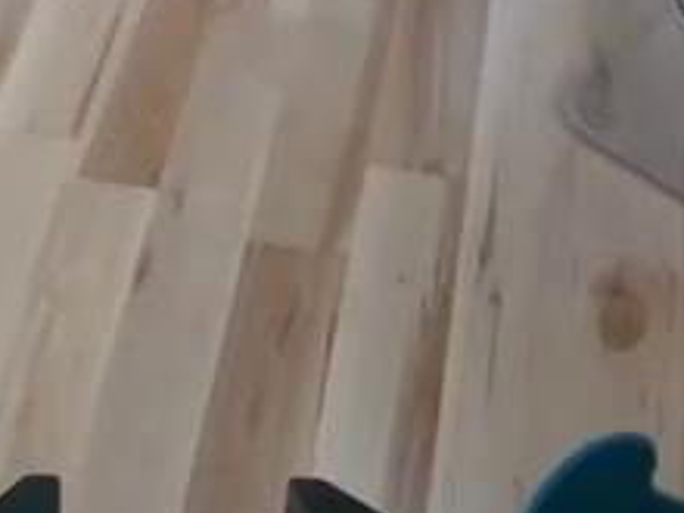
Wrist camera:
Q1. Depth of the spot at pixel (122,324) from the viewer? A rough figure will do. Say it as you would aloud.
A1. Sixteen inches.

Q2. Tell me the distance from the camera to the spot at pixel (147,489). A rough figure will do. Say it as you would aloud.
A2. Fourteen inches.

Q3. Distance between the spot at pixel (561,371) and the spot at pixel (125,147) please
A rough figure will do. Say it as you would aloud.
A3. Eight inches.

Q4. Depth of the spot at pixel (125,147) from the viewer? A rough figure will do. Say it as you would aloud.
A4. Eighteen inches.

